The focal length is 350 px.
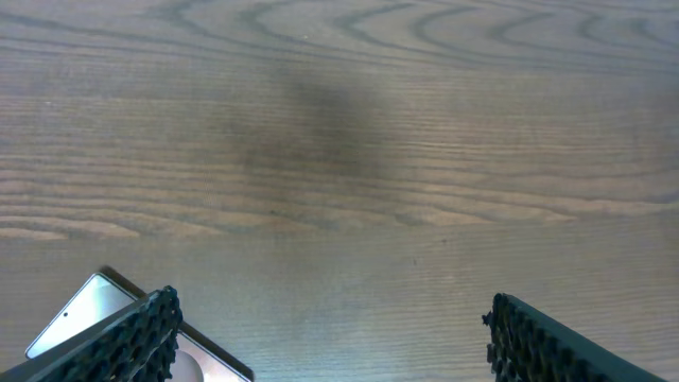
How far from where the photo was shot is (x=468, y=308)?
1.086ft

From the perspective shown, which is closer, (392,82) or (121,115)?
(121,115)

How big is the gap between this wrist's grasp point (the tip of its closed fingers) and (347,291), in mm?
232

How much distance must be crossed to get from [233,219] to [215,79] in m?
0.15

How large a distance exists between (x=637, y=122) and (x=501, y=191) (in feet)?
0.75

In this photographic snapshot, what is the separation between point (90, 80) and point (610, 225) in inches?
22.70

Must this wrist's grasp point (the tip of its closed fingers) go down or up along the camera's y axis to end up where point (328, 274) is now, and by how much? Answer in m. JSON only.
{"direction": "down", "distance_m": 0.043}

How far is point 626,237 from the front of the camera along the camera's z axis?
38.0 centimetres

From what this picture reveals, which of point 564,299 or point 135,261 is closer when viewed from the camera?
point 135,261

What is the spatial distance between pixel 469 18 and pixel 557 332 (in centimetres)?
47.0

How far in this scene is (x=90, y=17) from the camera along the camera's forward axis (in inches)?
14.42

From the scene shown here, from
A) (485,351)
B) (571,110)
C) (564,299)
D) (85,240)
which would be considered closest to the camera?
(85,240)

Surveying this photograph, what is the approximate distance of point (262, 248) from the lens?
320 millimetres

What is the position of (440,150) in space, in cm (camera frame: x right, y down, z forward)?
(10.8, -4.6, 37.9)

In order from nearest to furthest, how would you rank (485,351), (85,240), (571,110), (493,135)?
(85,240) < (485,351) < (493,135) < (571,110)

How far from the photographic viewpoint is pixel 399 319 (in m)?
0.32

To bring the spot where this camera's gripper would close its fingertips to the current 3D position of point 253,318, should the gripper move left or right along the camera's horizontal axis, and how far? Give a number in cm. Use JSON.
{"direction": "left", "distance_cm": 7.7}

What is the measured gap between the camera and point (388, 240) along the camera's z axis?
340 mm

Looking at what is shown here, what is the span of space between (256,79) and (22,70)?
22.6 centimetres

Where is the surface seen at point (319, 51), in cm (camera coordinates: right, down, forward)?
(-2.6, -16.2, 39.6)

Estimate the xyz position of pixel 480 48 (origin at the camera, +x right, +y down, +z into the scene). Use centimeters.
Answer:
(17.4, -18.1, 43.3)

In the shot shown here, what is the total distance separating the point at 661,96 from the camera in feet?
1.49

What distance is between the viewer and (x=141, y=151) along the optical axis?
331mm

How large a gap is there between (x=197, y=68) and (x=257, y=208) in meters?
0.17

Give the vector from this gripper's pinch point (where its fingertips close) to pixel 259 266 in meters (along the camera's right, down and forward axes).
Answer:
(-0.075, 0.035, 0.220)

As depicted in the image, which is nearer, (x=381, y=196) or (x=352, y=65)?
(x=381, y=196)

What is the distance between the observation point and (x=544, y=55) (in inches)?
17.53
